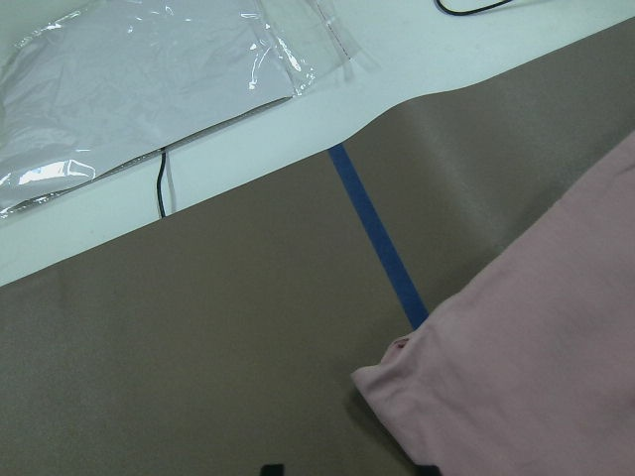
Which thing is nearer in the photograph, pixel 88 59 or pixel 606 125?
pixel 606 125

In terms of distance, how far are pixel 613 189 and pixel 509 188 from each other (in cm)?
5.1

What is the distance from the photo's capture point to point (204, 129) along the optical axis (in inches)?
18.59

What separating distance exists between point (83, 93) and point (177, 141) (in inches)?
6.09

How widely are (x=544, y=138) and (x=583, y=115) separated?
0.089ft

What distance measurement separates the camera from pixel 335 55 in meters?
0.483

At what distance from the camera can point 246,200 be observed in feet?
0.949

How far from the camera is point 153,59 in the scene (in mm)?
535

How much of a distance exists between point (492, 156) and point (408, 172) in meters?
0.048

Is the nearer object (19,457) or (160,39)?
(19,457)

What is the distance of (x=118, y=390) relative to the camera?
9.83 inches

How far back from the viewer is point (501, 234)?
0.243 metres

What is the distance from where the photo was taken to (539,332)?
217 millimetres

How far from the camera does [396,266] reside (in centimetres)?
24.7

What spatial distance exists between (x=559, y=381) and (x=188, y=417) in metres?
0.178

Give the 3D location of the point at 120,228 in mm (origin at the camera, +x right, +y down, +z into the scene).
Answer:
(-186, -11, 436)

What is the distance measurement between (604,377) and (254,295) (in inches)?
6.83

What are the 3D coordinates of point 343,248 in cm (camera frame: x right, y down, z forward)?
(1.5, 0.4, 25.9)

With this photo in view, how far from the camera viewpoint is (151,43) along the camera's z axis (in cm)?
54.9

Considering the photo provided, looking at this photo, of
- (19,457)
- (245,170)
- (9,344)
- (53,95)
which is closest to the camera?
(19,457)

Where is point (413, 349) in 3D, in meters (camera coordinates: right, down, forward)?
(0.046, 0.052, 0.221)

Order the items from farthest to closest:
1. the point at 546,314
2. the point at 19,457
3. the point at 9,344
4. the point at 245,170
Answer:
the point at 245,170 → the point at 9,344 → the point at 19,457 → the point at 546,314

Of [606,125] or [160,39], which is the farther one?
[160,39]
